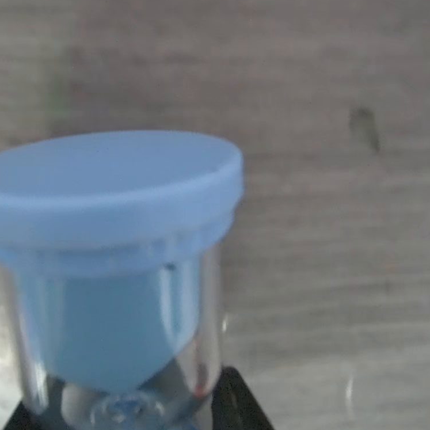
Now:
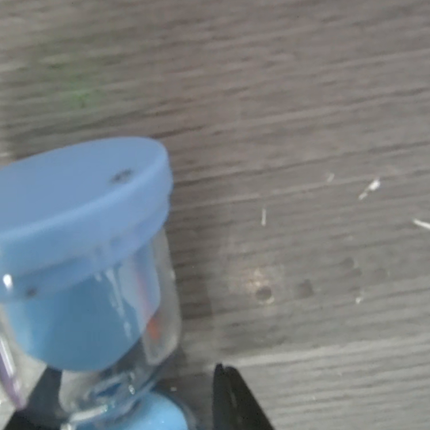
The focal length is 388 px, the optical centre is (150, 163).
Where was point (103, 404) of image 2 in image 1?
moved
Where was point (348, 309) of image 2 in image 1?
out of view
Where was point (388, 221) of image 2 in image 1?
out of view
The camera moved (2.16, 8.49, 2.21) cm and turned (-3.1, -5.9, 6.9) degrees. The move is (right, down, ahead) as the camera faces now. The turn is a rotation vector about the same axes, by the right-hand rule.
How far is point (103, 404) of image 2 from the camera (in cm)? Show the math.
In image 1: it moved, so can't triangulate
Estimated depth ≈ 6.8 cm
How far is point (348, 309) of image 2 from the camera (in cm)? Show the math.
In image 1: out of view, so can't triangulate
Estimated depth ≈ 10.0 cm
